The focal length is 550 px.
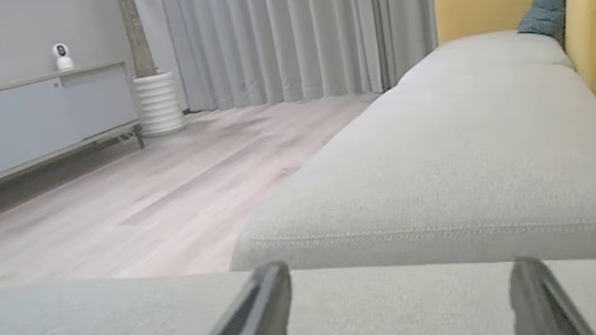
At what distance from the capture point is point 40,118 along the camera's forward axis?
2.75 metres

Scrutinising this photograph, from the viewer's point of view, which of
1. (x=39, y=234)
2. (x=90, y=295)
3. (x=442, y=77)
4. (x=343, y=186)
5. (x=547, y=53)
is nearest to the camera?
(x=90, y=295)

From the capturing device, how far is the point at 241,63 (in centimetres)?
422.0

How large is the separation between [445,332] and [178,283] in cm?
28.2

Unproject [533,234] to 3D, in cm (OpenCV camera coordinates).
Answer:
(25.5, 7.2, 55.9)

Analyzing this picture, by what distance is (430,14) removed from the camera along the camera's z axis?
3663 mm

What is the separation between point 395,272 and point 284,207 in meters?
0.31

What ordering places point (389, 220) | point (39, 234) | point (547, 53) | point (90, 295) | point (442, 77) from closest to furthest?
point (90, 295), point (389, 220), point (442, 77), point (547, 53), point (39, 234)

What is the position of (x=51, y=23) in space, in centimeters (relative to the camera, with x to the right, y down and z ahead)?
(-133.7, -77.8, 337.4)

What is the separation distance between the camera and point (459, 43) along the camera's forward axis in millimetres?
2444

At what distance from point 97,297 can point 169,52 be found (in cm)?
391.9

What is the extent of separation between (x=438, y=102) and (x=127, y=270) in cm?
99.0

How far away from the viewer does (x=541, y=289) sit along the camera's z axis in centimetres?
9.0

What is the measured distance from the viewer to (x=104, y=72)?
10.412 ft

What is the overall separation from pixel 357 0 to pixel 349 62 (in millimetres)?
408

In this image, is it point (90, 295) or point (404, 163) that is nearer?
point (90, 295)

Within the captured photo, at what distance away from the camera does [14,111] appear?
2641 millimetres

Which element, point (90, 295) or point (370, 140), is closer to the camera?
point (90, 295)

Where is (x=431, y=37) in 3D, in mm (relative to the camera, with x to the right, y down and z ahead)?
(901, -876, 3692)

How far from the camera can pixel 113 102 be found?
320.8 cm

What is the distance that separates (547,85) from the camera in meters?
1.16

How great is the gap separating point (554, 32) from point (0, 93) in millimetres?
2337

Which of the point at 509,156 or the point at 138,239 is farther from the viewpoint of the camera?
the point at 138,239
